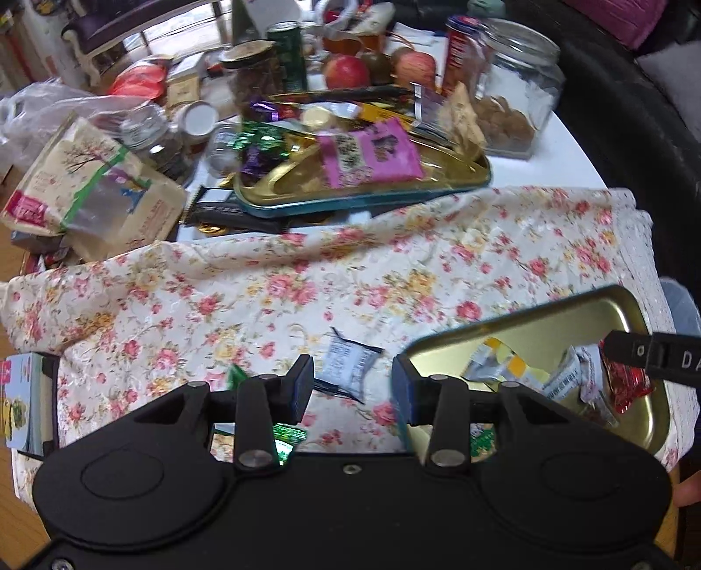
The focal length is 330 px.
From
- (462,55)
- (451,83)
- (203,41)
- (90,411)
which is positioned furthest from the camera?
(203,41)

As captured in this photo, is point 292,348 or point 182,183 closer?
point 292,348

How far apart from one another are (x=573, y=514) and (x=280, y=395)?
87mm

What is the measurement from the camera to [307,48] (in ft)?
1.649

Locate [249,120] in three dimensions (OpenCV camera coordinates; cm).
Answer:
(-12.9, -20.4, 35.2)

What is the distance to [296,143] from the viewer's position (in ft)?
1.069

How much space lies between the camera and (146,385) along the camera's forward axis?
28.3 cm

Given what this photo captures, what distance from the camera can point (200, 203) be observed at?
347 millimetres

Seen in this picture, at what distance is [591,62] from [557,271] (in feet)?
2.493

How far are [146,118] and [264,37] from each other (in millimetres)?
227

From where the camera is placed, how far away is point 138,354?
0.298 metres

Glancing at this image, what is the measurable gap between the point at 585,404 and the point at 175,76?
2.521 ft

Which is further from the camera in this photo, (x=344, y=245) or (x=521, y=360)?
(x=344, y=245)

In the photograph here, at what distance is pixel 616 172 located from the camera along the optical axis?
0.609 m

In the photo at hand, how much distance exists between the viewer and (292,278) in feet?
1.095

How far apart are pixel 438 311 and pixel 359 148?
0.607 feet

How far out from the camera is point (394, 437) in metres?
0.260

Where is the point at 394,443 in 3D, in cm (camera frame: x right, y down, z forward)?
(3.5, 13.6, 25.7)

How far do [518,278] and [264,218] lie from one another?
27.9cm

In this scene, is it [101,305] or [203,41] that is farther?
[203,41]

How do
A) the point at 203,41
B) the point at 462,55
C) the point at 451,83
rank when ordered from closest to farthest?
1. the point at 462,55
2. the point at 451,83
3. the point at 203,41

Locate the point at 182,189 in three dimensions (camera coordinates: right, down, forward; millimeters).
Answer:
(-222, -125, 371)

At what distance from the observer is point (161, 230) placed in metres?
0.324
